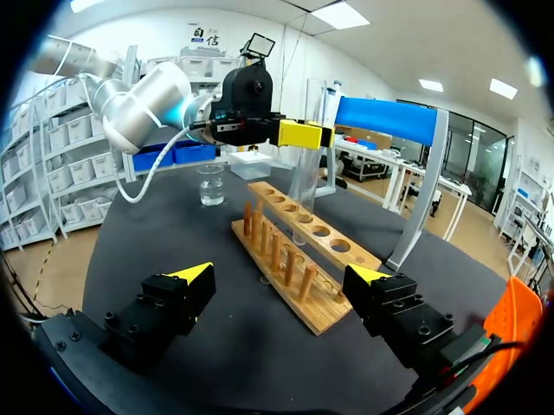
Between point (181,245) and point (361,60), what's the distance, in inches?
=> 177.7in
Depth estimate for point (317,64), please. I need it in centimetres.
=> 246.9cm
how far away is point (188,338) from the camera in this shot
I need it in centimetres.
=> 13.8cm
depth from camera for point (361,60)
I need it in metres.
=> 2.823m
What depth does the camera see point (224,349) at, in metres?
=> 0.136m
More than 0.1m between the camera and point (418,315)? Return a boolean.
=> false
